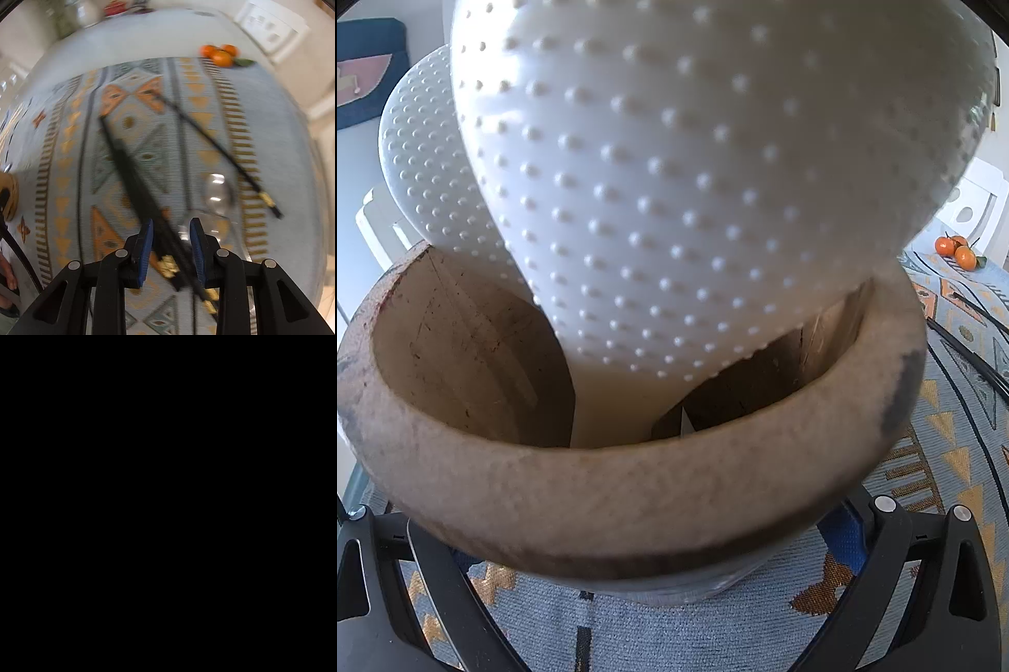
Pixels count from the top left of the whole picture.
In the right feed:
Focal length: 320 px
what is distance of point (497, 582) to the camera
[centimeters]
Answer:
9.0cm.
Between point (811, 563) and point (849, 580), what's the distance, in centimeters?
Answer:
2.1cm.
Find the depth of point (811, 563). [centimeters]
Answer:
9.6cm.
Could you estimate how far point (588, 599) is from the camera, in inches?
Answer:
3.6in.
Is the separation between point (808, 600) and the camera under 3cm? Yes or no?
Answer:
No.
